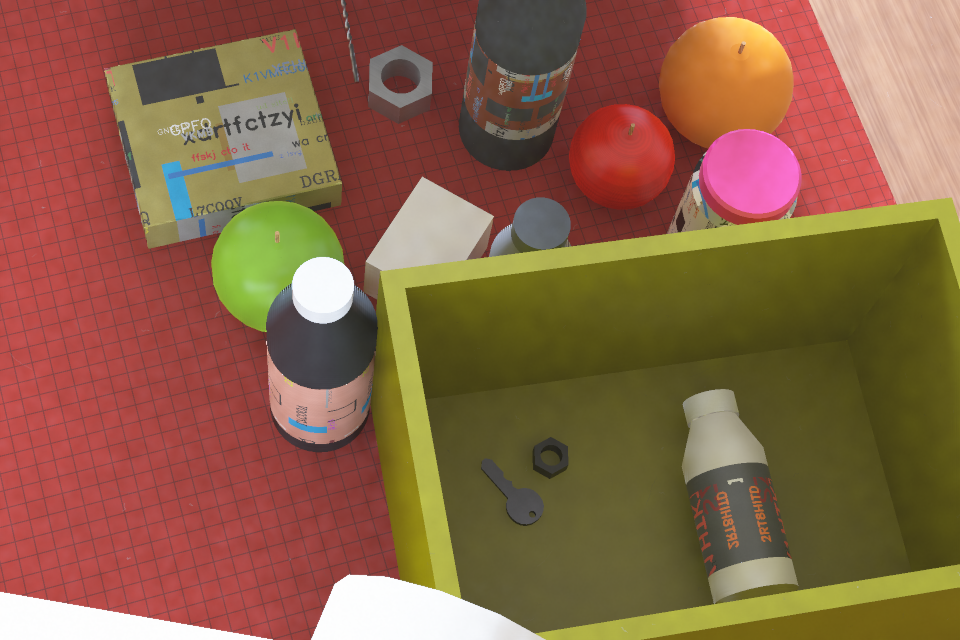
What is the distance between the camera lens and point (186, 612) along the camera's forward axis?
976mm

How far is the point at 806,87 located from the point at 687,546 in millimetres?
319

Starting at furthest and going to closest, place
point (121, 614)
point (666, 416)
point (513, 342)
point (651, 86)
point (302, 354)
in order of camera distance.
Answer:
point (651, 86) > point (666, 416) > point (513, 342) > point (302, 354) > point (121, 614)

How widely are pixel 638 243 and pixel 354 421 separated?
0.201 meters

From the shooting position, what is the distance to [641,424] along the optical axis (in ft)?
3.411

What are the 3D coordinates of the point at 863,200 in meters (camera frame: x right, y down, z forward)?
(0.239, -0.075, 1.114)

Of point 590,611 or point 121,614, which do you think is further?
point 590,611

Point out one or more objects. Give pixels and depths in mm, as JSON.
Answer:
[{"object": "nut", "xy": [403, 67], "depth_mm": 1109}]

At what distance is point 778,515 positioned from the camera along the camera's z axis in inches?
38.81

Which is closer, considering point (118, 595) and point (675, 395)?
point (118, 595)

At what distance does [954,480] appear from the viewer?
94.3 centimetres

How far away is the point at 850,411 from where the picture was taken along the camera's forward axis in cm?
105.5

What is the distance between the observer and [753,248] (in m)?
0.912

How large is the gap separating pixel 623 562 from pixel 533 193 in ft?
0.777

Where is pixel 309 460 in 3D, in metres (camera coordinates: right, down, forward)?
(-0.097, 0.080, 1.016)

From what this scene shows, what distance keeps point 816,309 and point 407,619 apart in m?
0.472

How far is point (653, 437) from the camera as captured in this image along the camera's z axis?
1.037 metres

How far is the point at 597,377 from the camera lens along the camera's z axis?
1.049 meters
